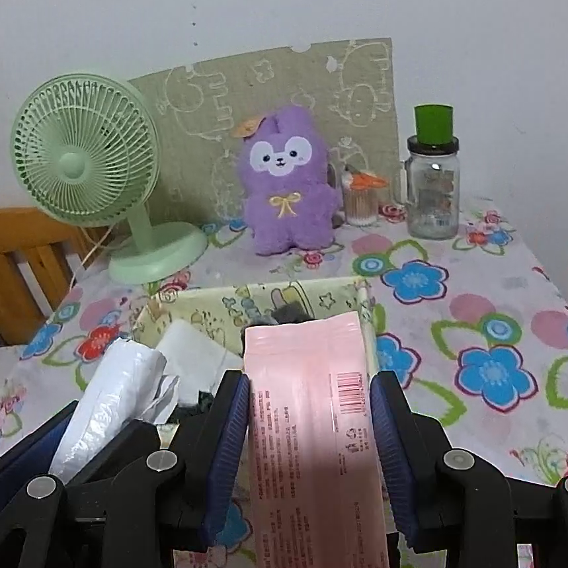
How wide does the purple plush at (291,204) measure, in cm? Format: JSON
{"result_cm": 12.1}
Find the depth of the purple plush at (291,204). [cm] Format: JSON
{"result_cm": 55.7}
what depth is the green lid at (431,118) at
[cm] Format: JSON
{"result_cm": 47.7}
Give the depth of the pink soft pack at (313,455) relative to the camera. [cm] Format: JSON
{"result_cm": 11.2}
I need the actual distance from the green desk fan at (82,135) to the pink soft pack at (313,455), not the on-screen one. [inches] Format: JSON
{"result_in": 18.1}
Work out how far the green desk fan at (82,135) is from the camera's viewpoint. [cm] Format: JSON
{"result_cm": 41.0}
